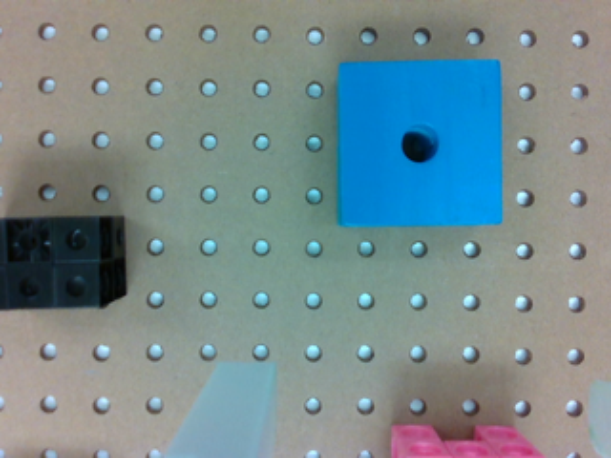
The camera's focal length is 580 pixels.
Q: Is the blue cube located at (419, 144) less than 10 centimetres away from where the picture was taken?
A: No.
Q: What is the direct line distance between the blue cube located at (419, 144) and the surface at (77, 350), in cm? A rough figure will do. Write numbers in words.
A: Nineteen centimetres.
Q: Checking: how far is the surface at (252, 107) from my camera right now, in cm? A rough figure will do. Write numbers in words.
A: Twenty-eight centimetres.
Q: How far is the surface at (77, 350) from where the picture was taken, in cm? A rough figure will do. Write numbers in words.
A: Twenty-eight centimetres.
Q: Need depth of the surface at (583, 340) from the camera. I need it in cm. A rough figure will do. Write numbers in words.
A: Twenty-nine centimetres.
